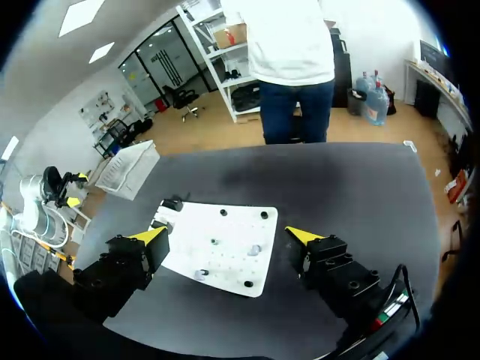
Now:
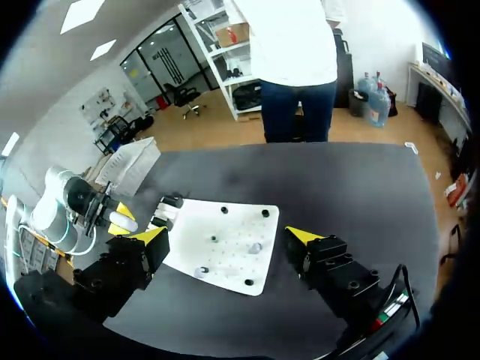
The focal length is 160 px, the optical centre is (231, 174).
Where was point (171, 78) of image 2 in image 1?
[170, 80]
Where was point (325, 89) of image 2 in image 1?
[323, 89]
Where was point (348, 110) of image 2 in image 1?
[346, 109]
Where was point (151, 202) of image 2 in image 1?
[151, 205]
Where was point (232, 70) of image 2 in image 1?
[230, 72]
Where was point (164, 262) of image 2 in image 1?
[164, 264]
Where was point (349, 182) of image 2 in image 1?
[348, 182]
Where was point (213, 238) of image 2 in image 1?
[212, 240]
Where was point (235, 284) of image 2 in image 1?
[234, 286]
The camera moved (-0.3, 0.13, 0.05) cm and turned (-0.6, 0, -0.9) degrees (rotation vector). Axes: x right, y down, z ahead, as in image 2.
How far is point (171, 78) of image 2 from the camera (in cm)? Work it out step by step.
In image 1: (170, 80)
Lens distortion: too large to triangulate
Depth ≈ 368.4 cm
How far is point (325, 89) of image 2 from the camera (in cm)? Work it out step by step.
In image 1: (323, 89)
Lens distortion: too large to triangulate
Depth ≈ 50.9 cm
